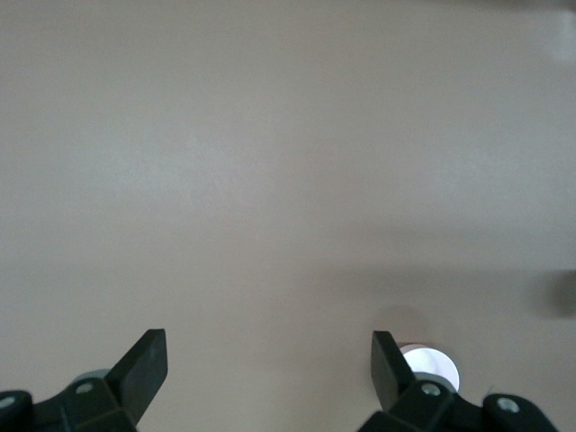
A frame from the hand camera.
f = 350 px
Query: Is the surface at <341, 399> nearer than 0.27 m to the camera or not? Return JSON.
Result: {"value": false}
Query: Not the pixel distance, the real one: how far is the surface at <106, 110> from the surface at <321, 402>? In metres, please. Return JSON.
Result: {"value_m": 0.632}
Query: Under 0.8 m from the camera, the surface at <247, 32>? Return JSON.
Result: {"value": true}
Query: Please report the distance between the lens and the surface at <106, 110>. In metres, please. Return JSON.
Result: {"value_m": 0.587}
